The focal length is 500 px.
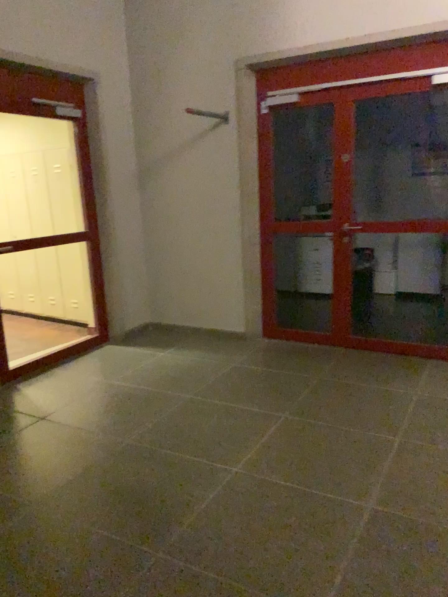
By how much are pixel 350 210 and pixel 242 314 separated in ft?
4.58

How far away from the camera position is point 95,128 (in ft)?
15.2

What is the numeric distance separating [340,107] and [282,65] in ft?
1.98

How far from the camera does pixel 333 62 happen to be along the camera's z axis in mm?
3959

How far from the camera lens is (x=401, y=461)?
2.59 metres

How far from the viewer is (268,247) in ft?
15.3

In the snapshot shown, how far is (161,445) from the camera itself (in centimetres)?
286

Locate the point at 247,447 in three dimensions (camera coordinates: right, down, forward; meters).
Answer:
(0.14, 0.87, 2.80)

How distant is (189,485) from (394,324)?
9.89ft

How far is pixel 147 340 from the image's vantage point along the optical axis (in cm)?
480

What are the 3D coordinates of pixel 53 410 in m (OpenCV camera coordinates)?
(-1.15, 0.81, 3.38)

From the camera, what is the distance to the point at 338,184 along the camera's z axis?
414cm

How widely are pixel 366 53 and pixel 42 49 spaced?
2.60 m

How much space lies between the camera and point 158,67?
467 centimetres

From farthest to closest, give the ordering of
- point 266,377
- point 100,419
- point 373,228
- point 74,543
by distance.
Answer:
point 373,228, point 266,377, point 100,419, point 74,543

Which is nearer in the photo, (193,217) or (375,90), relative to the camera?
(375,90)

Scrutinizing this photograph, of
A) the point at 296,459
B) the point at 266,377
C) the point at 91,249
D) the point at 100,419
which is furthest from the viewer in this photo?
the point at 91,249

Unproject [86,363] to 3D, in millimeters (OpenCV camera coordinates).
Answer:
(-1165, 613, 4246)

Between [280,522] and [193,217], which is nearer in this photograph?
[280,522]

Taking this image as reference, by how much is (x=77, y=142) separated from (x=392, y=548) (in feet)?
13.3

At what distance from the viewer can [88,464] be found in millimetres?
2699

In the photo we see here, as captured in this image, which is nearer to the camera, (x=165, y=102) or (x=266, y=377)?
(x=266, y=377)

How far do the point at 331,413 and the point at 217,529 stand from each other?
1.27 metres
